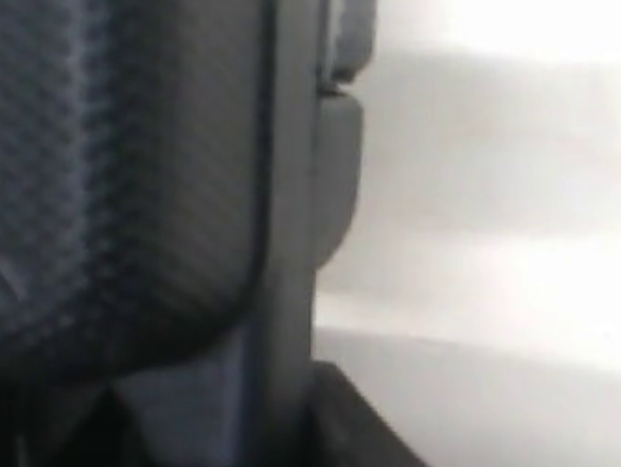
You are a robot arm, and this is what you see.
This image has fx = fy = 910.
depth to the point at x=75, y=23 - 6.9 centimetres.
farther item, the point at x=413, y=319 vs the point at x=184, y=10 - The point at x=413, y=319.
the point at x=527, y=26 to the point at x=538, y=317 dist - 4.4 centimetres.
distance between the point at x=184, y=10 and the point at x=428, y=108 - 8.2 centimetres.
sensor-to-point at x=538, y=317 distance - 14.6 centimetres.
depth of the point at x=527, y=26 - 14.2 centimetres.
